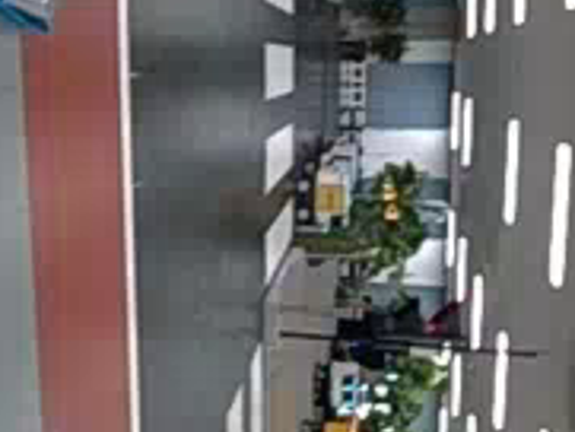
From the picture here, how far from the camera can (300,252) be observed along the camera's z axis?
890.8cm

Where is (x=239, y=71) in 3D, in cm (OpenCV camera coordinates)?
(-39.1, -117.8, 551.1)

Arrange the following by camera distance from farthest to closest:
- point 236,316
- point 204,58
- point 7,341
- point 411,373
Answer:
point 411,373
point 236,316
point 204,58
point 7,341

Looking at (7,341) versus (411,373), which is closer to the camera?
(7,341)

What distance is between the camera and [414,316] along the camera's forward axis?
6956 mm

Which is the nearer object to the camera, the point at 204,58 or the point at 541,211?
the point at 204,58

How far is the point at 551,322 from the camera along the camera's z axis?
21.653ft

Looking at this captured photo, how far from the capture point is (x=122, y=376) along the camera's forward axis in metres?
3.159

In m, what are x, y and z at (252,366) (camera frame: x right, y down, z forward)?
(-0.336, 1.385, 6.493)

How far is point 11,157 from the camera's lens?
81.37 inches

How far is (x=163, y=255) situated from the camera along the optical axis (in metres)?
3.695

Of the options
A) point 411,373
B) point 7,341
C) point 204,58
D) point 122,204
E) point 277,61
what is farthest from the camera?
point 411,373

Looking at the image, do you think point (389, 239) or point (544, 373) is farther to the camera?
point (389, 239)

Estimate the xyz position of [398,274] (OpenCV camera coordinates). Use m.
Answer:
(1.470, 0.770, 9.480)

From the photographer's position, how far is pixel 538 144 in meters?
7.283

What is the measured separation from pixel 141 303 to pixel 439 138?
10407mm

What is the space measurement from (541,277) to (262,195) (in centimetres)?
285.3

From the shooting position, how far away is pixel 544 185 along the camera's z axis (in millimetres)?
6962

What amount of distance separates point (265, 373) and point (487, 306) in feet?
14.581

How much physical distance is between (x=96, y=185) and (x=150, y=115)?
73.3cm

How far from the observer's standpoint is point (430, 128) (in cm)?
1298.7

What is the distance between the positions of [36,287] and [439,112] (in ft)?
37.646

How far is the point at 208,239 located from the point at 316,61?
22.776ft
